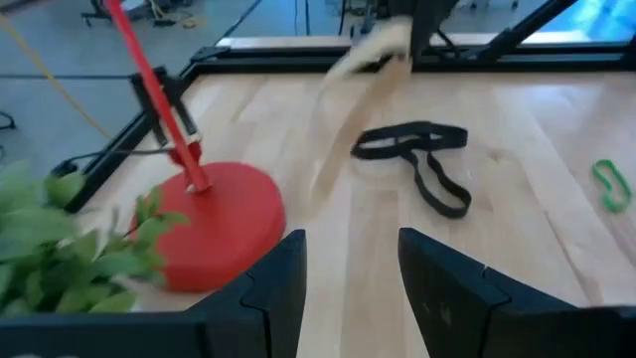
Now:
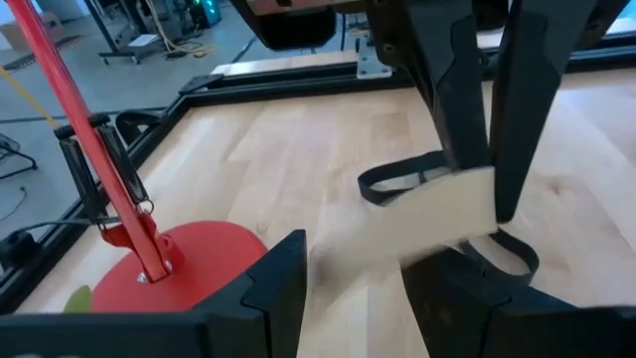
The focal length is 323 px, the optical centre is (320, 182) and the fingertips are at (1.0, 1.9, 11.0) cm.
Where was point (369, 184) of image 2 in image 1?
[355, 144]
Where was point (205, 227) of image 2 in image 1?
[227, 166]
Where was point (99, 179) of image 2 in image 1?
[159, 115]
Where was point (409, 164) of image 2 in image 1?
[389, 131]
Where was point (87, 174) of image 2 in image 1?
[152, 110]
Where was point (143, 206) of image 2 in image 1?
[193, 137]
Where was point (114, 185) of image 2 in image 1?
[170, 120]
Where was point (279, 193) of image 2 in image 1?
[282, 147]
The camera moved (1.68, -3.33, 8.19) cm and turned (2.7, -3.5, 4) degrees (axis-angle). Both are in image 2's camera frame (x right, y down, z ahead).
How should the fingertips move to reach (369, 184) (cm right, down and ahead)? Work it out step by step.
Match in image 1: (355, 144)
Lens distortion: small
With the camera's turn undone = (355, 144) rotated by (-2.7, 3.5, -4) degrees = (373, 156)
Disparity in y = 156 - 184 = -28 px
Pixels from centre = 156 - 182 = -26 px
Depth = (focal length × move down - pixels from centre × move ahead) / disparity = (323 × (-3.33) - (-26) × 8.19) / (-28) = (-1075.59 - (-212.94)) / (-28) = -862.65 / (-28) = 30.8 cm
Right of the camera = (x - centre x) × depth / focal length = (369 - 320) × 30.8 / 323 = 4.7 cm
Down from the camera = (y - centre y) × depth / focal length = (184 - 182) × 30.8 / 323 = 0.2 cm
Offset = (right, down, depth) - fingertips = (4.7, 0.2, 30.8) - (1.0, 1.9, 11.0) = (3.7, -1.7, 19.8) cm
Between the fingers? no
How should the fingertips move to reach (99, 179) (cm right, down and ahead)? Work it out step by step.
Match in image 1: (159, 115)
Lens distortion: small
With the camera's turn undone = (159, 115) rotated by (-2.7, 3.5, -4) degrees = (180, 143)
Disparity in x = 180 - 99 = 81 px
Pixels from centre = 180 - 320 = -140 px
Depth = (focal length × move right - pixels from centre × move ahead) / disparity = (323 × 1.68 - (-140) × 8.19) / 81 = (542.64 - (-1146.6)) / 81 = 1689.24 / 81 = 20.9 cm
Right of the camera ≈ -14.5 cm
Down from the camera ≈ -0.2 cm
Offset = (right, down, depth) - fingertips = (-14.5, -0.2, 20.9) - (1.0, 1.9, 11.0) = (-15.5, -2.1, 9.9) cm
Between the fingers? no
